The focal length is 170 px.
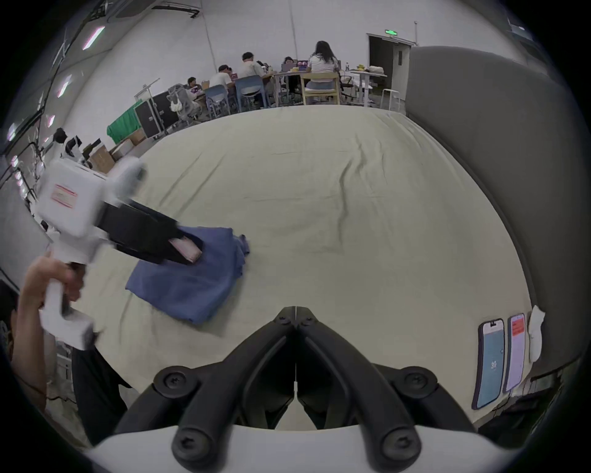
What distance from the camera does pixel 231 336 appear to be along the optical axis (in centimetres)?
21.6

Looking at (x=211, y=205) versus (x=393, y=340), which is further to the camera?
(x=211, y=205)

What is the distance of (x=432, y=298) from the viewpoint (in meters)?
0.212

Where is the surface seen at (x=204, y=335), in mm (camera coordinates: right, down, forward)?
(-137, 149, 217)

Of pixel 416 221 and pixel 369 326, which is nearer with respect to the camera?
pixel 369 326

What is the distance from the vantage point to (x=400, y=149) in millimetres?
492

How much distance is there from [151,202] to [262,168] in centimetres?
40.0

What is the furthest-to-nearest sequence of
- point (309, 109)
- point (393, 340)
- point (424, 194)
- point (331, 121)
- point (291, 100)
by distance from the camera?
1. point (291, 100)
2. point (309, 109)
3. point (331, 121)
4. point (424, 194)
5. point (393, 340)

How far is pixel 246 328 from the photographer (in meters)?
0.222

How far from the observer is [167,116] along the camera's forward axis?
132.05 inches

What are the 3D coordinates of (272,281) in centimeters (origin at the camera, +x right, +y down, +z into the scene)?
(-3.6, 7.0, 26.4)

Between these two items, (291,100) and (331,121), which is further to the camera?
(291,100)

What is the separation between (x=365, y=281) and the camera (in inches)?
9.77

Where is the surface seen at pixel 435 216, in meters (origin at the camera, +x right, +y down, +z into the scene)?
(0.312, -0.046, 0.308)

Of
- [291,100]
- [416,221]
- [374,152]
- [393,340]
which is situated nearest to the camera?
[393,340]

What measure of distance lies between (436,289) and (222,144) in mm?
839

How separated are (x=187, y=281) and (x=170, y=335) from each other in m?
0.103

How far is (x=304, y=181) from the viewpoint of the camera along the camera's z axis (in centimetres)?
40.8

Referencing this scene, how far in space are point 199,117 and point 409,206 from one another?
4.392 meters

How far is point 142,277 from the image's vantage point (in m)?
0.234

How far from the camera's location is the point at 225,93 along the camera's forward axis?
7.640 feet

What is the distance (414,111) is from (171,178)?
4.288 ft

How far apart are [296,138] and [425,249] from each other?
55.0cm
